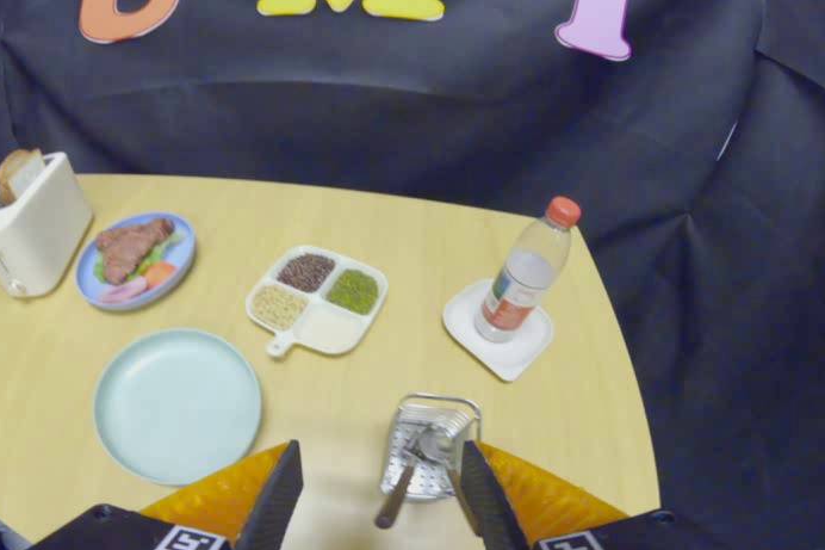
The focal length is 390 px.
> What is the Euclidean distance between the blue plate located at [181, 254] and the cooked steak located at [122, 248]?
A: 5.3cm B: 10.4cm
B
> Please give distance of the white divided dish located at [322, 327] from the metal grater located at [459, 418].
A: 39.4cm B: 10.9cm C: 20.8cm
C
